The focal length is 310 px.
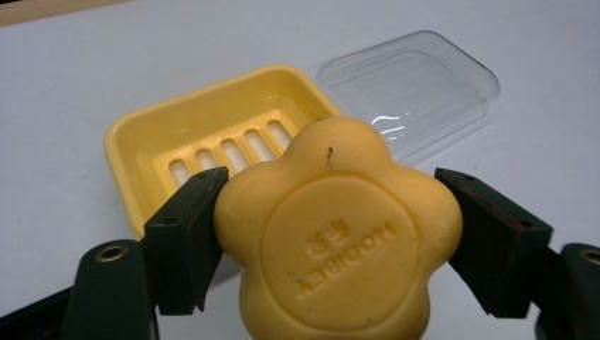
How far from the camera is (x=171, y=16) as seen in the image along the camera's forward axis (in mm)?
303

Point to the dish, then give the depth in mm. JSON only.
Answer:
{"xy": [204, 142], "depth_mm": 203}

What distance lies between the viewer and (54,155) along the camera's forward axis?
7.99 inches

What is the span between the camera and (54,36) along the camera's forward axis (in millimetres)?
275

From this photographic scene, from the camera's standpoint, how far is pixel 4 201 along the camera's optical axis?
0.182m

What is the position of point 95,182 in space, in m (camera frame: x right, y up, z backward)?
(-0.130, -0.007, -0.193)

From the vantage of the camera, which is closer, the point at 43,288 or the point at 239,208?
the point at 239,208

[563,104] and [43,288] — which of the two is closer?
[43,288]

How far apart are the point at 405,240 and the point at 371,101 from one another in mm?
197

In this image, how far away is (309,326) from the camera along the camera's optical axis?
0.066 meters

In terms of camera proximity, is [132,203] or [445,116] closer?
[132,203]

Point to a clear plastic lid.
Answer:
(413, 88)

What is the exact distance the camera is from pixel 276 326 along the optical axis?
2.61 inches

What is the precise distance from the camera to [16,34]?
0.895 feet

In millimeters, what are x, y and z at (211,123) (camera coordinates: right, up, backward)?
(-59, 31, -205)

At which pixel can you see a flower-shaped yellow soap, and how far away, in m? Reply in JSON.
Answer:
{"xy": [338, 234], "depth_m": 0.067}

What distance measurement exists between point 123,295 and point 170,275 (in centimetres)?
1.4

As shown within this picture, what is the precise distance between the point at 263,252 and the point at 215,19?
0.300 meters

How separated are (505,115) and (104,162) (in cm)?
30.3

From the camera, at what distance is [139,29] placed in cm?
28.8
